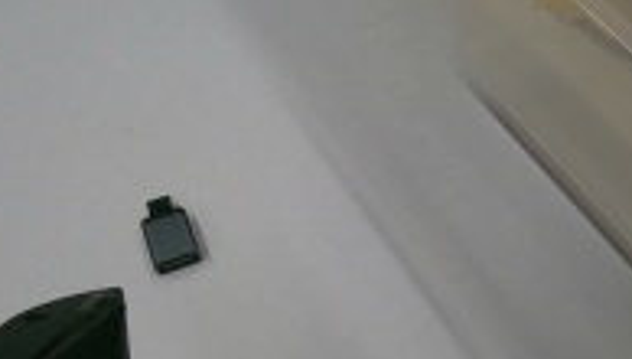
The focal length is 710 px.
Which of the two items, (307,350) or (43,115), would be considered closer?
(307,350)

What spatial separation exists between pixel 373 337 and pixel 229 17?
15.3cm

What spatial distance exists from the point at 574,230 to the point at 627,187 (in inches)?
1.65

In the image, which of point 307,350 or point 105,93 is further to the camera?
point 105,93

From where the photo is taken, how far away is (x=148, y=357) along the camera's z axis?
208mm

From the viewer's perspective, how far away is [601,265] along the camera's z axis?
21.2 centimetres

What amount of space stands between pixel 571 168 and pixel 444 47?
0.09 metres

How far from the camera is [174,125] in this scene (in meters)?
0.26

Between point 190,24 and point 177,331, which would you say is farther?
point 190,24

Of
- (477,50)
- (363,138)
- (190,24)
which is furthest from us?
(190,24)

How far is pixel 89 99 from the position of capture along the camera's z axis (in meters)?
0.28

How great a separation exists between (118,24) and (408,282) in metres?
0.16

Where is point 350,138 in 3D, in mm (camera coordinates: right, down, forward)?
(13, -14, 253)

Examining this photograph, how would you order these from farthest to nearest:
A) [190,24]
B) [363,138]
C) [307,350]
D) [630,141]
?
1. [190,24]
2. [363,138]
3. [307,350]
4. [630,141]

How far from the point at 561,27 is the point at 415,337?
95 millimetres

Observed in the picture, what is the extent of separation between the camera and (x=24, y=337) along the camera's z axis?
0.257ft

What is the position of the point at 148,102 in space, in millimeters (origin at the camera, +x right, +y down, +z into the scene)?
(-60, -27, 272)

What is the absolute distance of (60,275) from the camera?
22.8 cm

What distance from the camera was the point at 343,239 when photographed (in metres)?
0.23

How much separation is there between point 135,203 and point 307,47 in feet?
0.30

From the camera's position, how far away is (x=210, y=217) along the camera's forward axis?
9.35 inches

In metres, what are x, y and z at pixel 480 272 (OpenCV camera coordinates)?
(0.051, 0.029, 0.214)

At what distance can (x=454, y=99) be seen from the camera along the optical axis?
0.26m
